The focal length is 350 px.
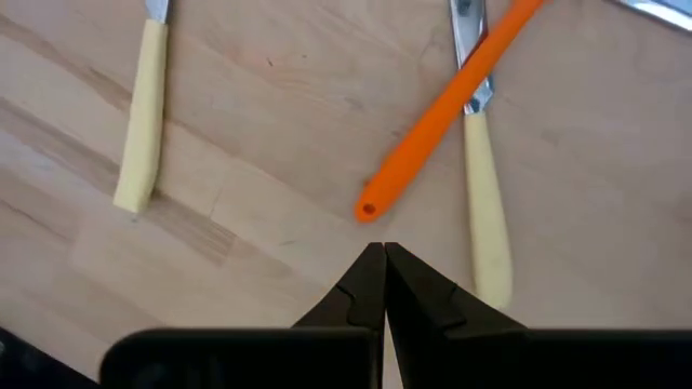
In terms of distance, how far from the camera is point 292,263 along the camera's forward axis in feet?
0.741

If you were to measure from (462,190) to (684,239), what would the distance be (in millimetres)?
118

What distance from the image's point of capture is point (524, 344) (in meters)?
0.035

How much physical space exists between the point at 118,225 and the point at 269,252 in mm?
109

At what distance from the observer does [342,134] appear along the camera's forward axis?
7.76 inches

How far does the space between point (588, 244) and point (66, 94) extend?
324 mm

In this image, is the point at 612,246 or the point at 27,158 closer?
the point at 612,246

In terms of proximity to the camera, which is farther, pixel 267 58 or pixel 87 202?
pixel 87 202

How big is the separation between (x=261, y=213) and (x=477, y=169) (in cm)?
13.0

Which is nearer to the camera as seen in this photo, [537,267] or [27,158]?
[537,267]

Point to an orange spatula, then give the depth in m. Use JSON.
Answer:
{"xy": [437, 113], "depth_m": 0.179}

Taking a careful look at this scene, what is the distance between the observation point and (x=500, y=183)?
191 mm

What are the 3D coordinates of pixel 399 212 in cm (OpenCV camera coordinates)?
(3.1, 0.9, 20.4)

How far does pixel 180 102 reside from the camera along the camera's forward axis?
0.207 m

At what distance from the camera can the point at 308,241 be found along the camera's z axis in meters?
0.220

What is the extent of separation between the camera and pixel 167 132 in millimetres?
214

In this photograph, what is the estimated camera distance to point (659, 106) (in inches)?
6.62

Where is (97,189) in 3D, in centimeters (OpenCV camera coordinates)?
(-16.7, -0.5, 23.2)
